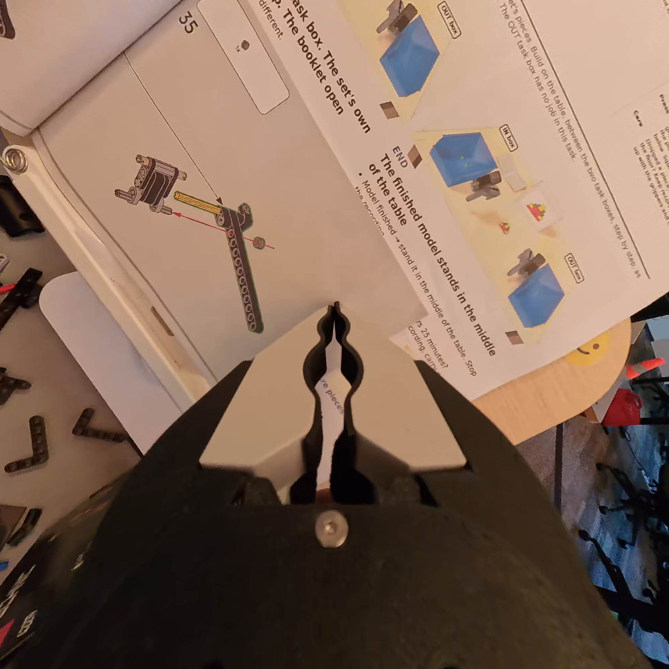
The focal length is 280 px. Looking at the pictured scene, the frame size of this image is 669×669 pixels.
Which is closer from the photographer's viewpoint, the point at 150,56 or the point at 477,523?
the point at 477,523

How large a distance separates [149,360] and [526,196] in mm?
210

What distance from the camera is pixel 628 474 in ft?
9.986

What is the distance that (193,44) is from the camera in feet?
0.431

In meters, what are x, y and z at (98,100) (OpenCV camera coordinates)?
(-0.114, -0.113, 0.135)

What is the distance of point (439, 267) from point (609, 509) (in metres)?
3.728

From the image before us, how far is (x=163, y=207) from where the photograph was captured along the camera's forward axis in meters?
0.144

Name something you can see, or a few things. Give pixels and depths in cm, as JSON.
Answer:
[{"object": "printed sheet", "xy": [507, 145], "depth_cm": 13.7}]

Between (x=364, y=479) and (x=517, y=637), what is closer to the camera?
(x=517, y=637)

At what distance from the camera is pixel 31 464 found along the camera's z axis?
0.740 feet

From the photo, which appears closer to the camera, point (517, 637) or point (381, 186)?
point (517, 637)

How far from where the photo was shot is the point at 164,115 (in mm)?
136

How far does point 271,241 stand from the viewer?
0.147 metres

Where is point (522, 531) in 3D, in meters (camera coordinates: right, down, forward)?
(0.035, 0.037, 0.053)

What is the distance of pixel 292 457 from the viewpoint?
68 mm

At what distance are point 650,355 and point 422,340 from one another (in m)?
5.886

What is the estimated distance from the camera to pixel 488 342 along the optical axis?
0.151 m

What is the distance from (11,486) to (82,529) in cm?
12.1
